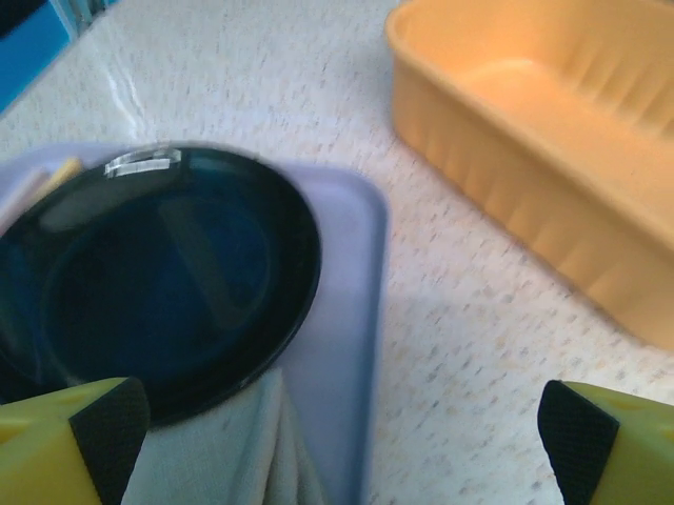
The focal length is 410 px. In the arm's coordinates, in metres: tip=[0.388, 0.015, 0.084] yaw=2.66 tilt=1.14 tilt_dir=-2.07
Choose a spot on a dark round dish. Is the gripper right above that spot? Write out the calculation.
Dark round dish: at (149, 285)
Going straight down, the gripper lands at: (337, 464)
Gap right in the image ≈ -0.085 m
Gap up in the image ≈ 0.070 m
Image right, in the arm's axes = (cos(yaw), sin(yaw)) = (cos(2.66), sin(2.66)) = (-0.886, 0.463)
Image up, in the arm's axes = (-sin(yaw), cos(yaw)) = (-0.463, -0.886)
Move = gap right × image right + gap up × image up = -0.085 × (-0.886, 0.463) + 0.070 × (-0.463, -0.886) = (0.043, -0.101) m
Target = tip + move = (0.388, 0.015) + (0.043, -0.101) = (0.431, -0.086) m
Length of the move = √(0.043² + (-0.101)²) = 0.110 m
Lined up (within 0.02 m)? 0.110 ≥ 0.02, so no
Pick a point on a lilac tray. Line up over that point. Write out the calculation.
Lilac tray: at (347, 316)
Going straight down, the gripper lands at: (337, 464)
Gap right in the image ≈ 0.004 m
Gap up in the image ≈ 0.062 m
Image right, in the arm's axes = (cos(yaw), sin(yaw)) = (cos(2.66), sin(2.66)) = (-0.886, 0.463)
Image up, in the arm's axes = (-sin(yaw), cos(yaw)) = (-0.463, -0.886)
Move = gap right × image right + gap up × image up = 0.004 × (-0.886, 0.463) + 0.062 × (-0.463, -0.886) = (-0.032, -0.053) m
Target = tip + move = (0.388, 0.015) + (-0.032, -0.053) = (0.356, -0.038) m
Length of the move = √((-0.032)² + (-0.053)²) = 0.062 m
Lined up before moving (within 0.02 m)? 0.062 ≥ 0.02, so no
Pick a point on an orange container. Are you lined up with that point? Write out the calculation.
Orange container: at (548, 158)
Going straight down, the gripper lands at: (337, 464)
Gap right in the image ≈ 0.080 m
Gap up in the image ≈ 0.096 m
Image right, in the arm's axes = (cos(yaw), sin(yaw)) = (cos(2.66), sin(2.66)) = (-0.886, 0.463)
Image up, in the arm's axes = (-sin(yaw), cos(yaw)) = (-0.463, -0.886)
Move = gap right × image right + gap up × image up = 0.080 × (-0.886, 0.463) + 0.096 × (-0.463, -0.886) = (-0.115, -0.048) m
Target = tip + move = (0.388, 0.015) + (-0.115, -0.048) = (0.273, -0.033) m
Length of the move = √((-0.115)² + (-0.048)²) = 0.125 m
Lined up (within 0.02 m)? 0.125 ≥ 0.02, so no
